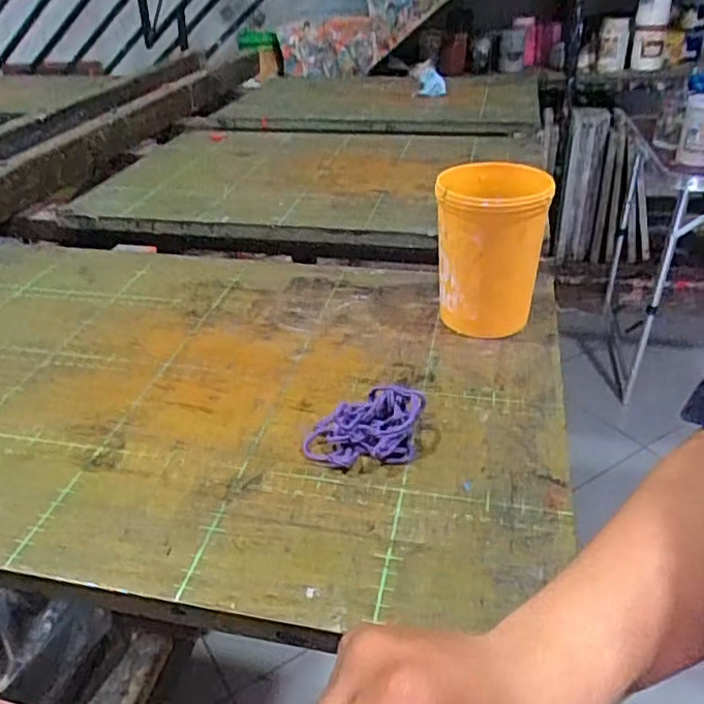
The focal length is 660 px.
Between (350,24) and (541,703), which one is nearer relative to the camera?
(541,703)

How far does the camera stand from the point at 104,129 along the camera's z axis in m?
1.117

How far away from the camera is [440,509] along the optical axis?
39.7cm

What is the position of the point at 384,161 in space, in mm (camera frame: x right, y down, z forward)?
(48, -289, 995)

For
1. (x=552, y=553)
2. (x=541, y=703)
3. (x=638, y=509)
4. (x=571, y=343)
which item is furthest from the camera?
(x=571, y=343)

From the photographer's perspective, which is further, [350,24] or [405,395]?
[350,24]

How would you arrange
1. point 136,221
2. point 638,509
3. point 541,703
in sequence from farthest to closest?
point 136,221 > point 638,509 > point 541,703

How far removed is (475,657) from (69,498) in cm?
28.2

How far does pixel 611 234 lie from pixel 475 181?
2.256m

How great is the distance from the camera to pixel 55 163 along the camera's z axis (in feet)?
3.296

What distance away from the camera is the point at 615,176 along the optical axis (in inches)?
97.94

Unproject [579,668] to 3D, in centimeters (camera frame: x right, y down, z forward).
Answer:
(8.0, 11.1, 23.9)

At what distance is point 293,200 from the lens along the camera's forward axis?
34.09 inches

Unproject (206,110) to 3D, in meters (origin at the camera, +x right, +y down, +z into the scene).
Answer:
(-0.327, -0.542, 1.459)

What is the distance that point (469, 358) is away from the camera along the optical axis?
0.534 meters

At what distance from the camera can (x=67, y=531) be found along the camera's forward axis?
0.388m

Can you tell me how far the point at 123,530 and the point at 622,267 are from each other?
2.634 meters

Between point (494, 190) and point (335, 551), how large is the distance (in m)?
0.347

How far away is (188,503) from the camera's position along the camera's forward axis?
0.405 metres

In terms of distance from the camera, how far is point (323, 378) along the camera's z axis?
51.1 cm

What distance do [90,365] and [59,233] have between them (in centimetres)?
44.7

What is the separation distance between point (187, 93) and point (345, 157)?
58.6 centimetres
